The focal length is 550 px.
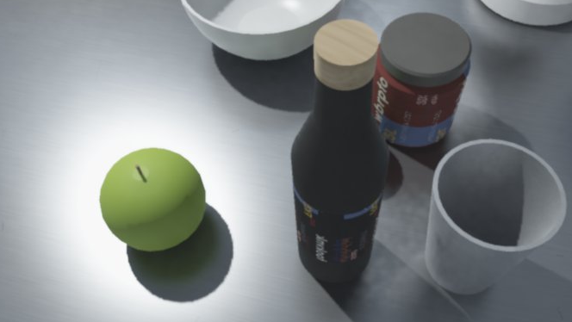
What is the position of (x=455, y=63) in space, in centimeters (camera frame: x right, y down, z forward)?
(13.1, -7.6, 42.3)

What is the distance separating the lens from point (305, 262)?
0.427 m

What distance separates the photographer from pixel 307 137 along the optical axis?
12.12 inches

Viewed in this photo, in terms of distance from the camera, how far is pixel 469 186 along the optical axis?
0.404 meters

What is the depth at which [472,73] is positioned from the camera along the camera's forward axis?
54.4 centimetres

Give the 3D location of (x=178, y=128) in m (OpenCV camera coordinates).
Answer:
(-0.102, -0.031, 0.525)

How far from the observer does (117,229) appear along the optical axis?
40.9cm

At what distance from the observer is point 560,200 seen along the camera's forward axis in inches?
13.44

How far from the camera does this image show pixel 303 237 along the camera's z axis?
0.390m

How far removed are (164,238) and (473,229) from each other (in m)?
0.245

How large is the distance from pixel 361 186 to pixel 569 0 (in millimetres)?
379

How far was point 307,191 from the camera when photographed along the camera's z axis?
1.077 ft

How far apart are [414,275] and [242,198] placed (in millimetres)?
159

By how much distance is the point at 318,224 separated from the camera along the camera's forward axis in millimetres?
354

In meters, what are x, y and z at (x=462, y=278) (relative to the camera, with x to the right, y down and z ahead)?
(0.126, 0.084, 0.388)

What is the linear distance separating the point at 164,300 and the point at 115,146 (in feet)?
0.538
